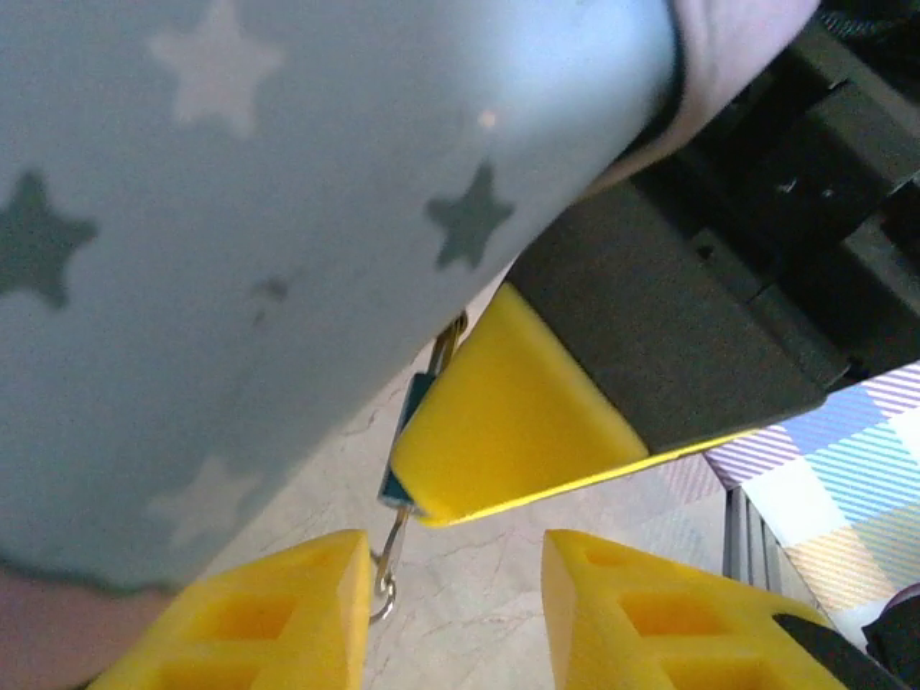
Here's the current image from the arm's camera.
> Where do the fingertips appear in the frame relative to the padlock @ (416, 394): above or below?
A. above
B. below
B
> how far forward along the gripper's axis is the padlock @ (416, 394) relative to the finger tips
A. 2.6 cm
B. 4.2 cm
A
